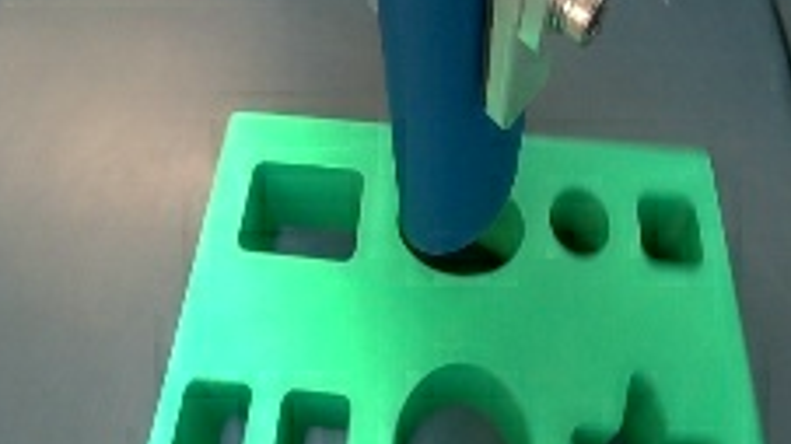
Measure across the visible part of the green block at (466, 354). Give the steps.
Physical size ≈ 22.9 cm
Endpoints: (173, 354), (743, 354)
Size in pixels = 743 - 173 = 570 px
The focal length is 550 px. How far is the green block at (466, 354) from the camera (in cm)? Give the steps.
Distance = focal length · physical size / size in pixels = 550 · 22.9 / 570 = 22.1 cm
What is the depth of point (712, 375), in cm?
21.4
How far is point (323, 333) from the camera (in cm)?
22.2
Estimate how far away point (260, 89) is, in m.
0.336
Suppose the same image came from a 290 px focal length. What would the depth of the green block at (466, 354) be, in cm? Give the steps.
Distance = focal length · physical size / size in pixels = 290 · 22.9 / 570 = 11.7 cm
